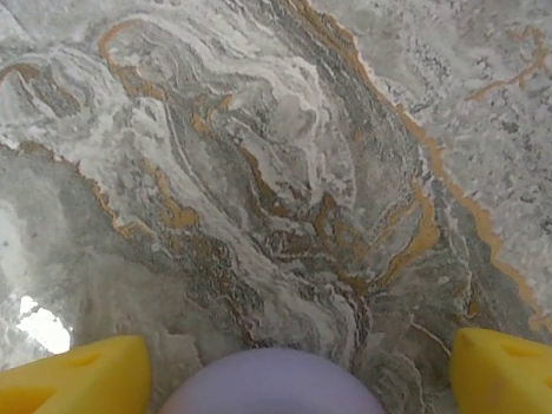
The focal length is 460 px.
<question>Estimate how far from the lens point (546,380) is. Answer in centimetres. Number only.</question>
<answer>6.9</answer>
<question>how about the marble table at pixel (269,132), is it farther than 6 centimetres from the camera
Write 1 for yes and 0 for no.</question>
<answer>1</answer>
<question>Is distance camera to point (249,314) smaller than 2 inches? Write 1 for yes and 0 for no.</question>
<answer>0</answer>
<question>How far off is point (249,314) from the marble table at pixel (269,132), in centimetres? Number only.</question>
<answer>3.8</answer>
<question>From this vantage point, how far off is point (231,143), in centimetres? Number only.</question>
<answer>9.3</answer>
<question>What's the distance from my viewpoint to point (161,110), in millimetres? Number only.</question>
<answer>93</answer>
